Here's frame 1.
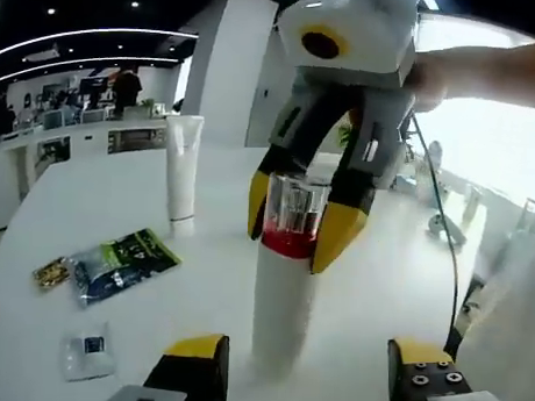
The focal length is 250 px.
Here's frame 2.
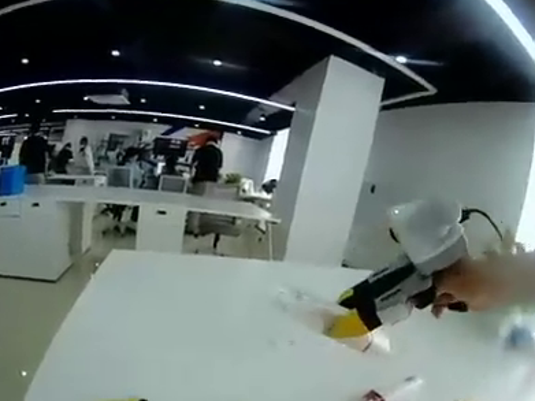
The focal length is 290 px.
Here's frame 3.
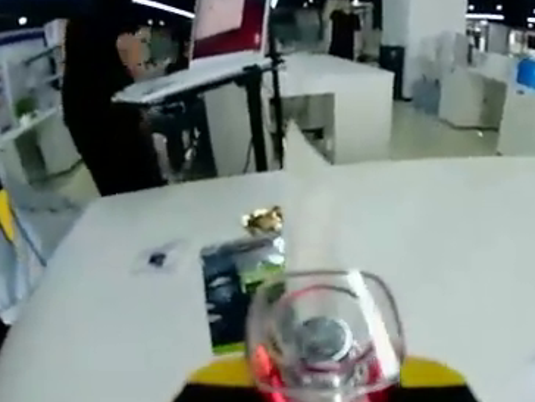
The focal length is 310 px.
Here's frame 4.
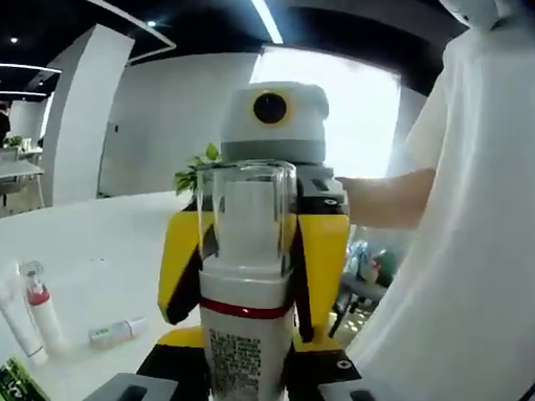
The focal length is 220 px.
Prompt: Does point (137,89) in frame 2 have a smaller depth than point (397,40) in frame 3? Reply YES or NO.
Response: NO.

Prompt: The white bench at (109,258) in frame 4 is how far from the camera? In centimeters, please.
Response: Approx. 50.8 cm.

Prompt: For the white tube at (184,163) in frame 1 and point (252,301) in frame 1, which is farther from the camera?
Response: The white tube at (184,163) in frame 1.

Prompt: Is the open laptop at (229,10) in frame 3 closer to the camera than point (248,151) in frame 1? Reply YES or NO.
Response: YES.

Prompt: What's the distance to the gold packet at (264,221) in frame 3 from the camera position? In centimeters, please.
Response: Approx. 41.4 cm.

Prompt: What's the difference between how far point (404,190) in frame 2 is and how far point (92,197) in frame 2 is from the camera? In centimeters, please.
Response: Approx. 83.6 cm.

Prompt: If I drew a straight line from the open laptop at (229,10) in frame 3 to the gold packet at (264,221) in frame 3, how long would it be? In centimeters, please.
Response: Approx. 50.9 cm.

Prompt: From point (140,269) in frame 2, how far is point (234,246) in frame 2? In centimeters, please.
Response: Approx. 306.5 cm.

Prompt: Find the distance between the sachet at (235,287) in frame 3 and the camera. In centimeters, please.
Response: Approx. 31.1 cm.

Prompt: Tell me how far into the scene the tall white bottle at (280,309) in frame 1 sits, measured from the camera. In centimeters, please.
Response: Approx. 16.0 cm.

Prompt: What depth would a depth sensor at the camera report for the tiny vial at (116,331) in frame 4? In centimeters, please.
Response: Approx. 26.8 cm.

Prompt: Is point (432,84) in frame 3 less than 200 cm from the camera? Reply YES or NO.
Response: NO.

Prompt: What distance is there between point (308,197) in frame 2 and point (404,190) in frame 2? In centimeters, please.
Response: Approx. 118.4 cm.

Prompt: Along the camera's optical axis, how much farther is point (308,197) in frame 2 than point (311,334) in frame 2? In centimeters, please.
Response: Approx. 230.2 cm.

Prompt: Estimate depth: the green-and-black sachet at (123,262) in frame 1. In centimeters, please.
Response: Approx. 29.3 cm.

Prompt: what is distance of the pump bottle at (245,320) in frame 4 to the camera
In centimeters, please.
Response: Approx. 5.7 cm.

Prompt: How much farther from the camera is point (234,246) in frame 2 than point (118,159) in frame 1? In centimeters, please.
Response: 302.9 cm.

